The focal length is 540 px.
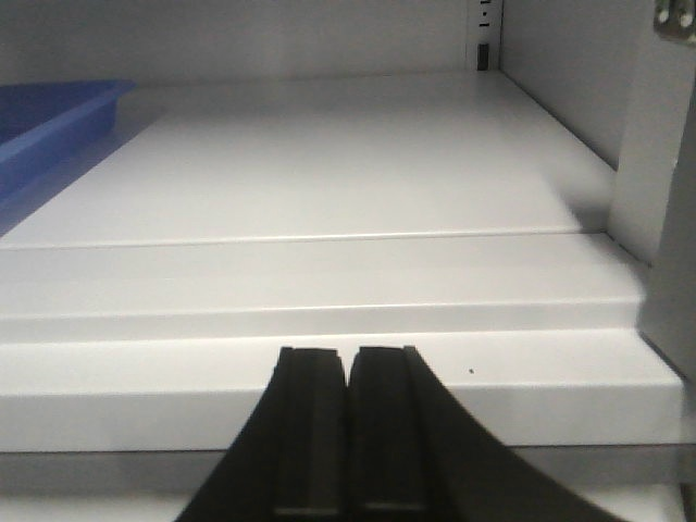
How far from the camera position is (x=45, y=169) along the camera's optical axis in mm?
325

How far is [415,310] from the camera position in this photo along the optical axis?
182mm

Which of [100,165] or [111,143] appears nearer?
[100,165]

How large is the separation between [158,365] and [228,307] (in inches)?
1.15

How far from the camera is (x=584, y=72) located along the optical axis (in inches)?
12.66

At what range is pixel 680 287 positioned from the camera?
158 mm

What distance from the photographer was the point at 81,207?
28.2 cm

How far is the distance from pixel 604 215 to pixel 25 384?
231 millimetres

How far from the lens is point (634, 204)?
205 mm

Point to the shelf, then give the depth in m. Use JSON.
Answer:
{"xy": [327, 163], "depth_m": 0.322}

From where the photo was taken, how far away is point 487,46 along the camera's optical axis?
0.528 meters

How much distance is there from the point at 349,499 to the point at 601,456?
0.128 meters

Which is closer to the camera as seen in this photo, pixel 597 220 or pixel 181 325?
pixel 181 325

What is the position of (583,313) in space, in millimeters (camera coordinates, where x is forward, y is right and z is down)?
(179, 78, 24)

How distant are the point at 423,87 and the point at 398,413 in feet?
1.412

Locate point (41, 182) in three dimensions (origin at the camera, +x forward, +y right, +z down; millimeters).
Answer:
(318, -178, -35)

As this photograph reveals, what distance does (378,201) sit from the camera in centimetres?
26.8

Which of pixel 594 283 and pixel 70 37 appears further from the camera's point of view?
pixel 70 37
